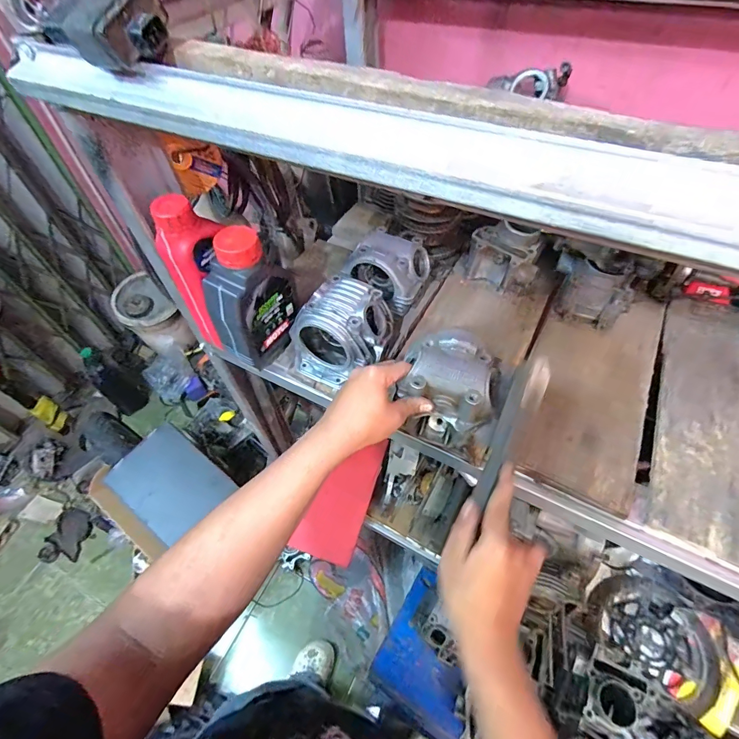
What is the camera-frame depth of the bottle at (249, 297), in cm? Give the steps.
Opposite edges: (220, 229), (276, 357)
Physical span parallel to the image plane: about 19.4 cm
Span in the image = sqrt((276 - 220)^2 + (357 - 229)^2) = 140 px
Focal length: about 400 px
Distance from the camera = focal length * physical span / span in the image = 400 * 19.4 / 140 = 55.4 cm
